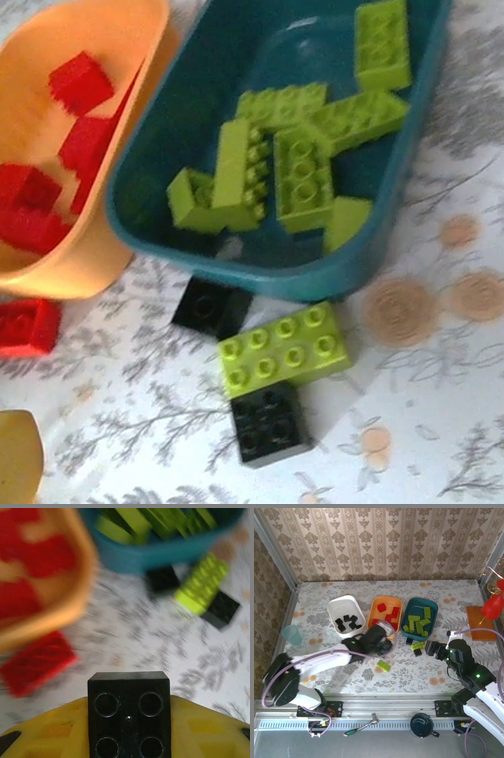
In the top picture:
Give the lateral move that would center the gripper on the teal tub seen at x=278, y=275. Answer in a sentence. Measured left/right from the fingertips, the teal tub seen at x=278, y=275 sits 0.004 meters right.
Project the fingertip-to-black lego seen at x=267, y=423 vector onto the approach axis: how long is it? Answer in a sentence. The axial distance from the jaws to the black lego seen at x=267, y=423 is 0.120 meters.
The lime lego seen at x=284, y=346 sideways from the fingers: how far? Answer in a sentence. The off-center distance of the lime lego seen at x=284, y=346 from the gripper centerline is 0.009 meters right.
